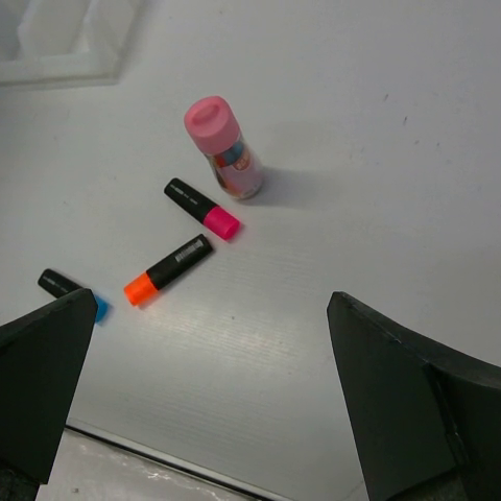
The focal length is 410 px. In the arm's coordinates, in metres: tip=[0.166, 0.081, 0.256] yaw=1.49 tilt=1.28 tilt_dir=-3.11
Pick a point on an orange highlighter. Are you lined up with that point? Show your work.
Orange highlighter: at (193, 251)
Where the gripper would land if it went straight down: (315, 368)
Gap right in the image: about -0.115 m
Gap up in the image: about 0.121 m
Image right, in the arm's axes = (cos(yaw), sin(yaw)) = (cos(1.49), sin(1.49)) = (0.081, 0.997)
Image up, in the arm's axes = (-sin(yaw), cos(yaw)) = (-0.997, 0.081)
Move = gap right * image right + gap up * image up = -0.115 * (0.081, 0.997) + 0.121 * (-0.997, 0.081) = (-0.130, -0.105) m
New position = tip + move = (0.166, 0.081) + (-0.130, -0.105) = (0.036, -0.024) m
Length of the move = sqrt((-0.130)^2 + (-0.105)^2) = 0.167 m
Lined up (within 0.02 m)? 0.167 >= 0.02, so no
